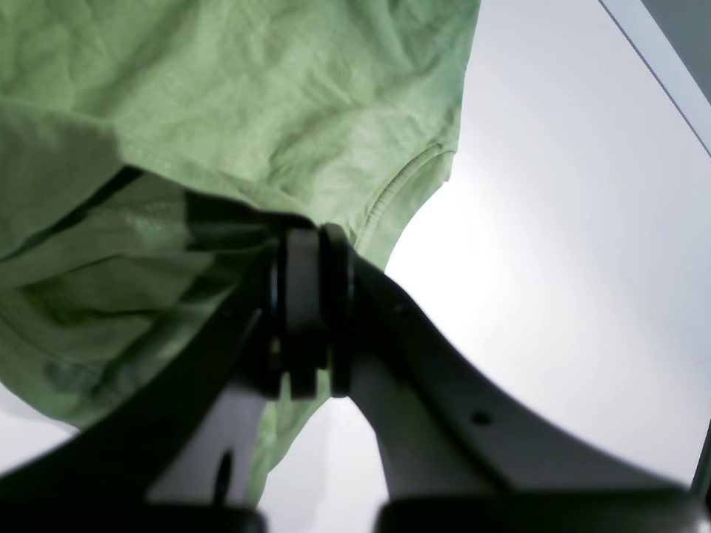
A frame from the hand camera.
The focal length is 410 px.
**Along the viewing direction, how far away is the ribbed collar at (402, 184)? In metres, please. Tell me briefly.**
Seen from the camera, the ribbed collar at (402, 184) lies at a depth of 0.27 m.

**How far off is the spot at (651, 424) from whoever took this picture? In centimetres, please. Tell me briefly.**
The spot at (651, 424) is at a depth of 43 cm.

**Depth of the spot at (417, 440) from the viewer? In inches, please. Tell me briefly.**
Along the camera's viewing axis, the spot at (417, 440) is 3 in out.

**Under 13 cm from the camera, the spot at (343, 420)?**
no

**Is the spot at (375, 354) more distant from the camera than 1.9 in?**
yes

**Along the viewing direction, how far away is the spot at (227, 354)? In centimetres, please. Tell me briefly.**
In this image, the depth of the spot at (227, 354) is roughly 7 cm.

